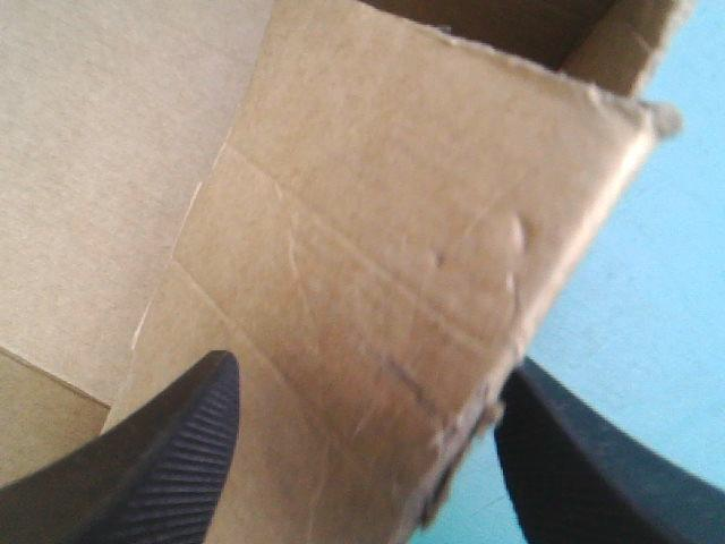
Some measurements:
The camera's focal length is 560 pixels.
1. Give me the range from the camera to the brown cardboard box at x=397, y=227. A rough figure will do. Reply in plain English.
I'd say 0.13 metres.
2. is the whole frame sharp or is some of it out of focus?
Some of it is out of focus: the near edge and the dark shapes at the bottom are blurry, while areas further back look a bit sharper.
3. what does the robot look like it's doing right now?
It seems to be gripping or about to grip a flap of a cardboard box, maybe to fold it open or closed.
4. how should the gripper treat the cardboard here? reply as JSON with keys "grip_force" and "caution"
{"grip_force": "light to moderate", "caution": "the cardboard is creased and can bend or crush, so avoid squeezing hard"}
